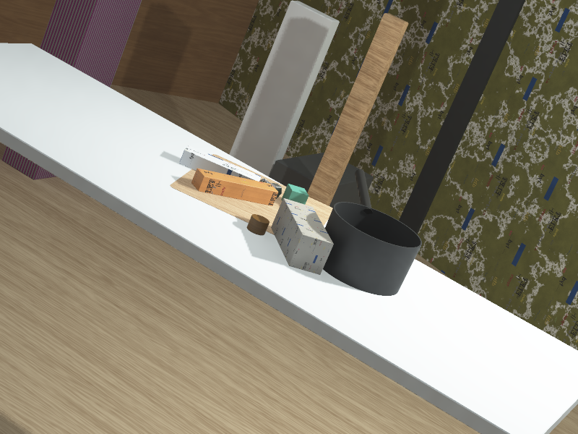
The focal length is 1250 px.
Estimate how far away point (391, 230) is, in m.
2.686
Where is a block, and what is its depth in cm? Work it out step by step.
Location: (295, 194)
Endpoints: (285, 192), (307, 198)
Span in pixels = √((307 − 285)² + (198 − 192)²) = 23 px
Actual span ≈ 5.3 cm
Distance = focal length × actual span / span in pixels = 1250 × 5.3 / 23 = 288.0 cm
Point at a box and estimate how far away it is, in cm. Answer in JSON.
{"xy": [301, 236], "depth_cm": 248.2}
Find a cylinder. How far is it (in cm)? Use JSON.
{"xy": [258, 224], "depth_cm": 259.4}
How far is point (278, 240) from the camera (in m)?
2.604
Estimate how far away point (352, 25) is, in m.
6.309
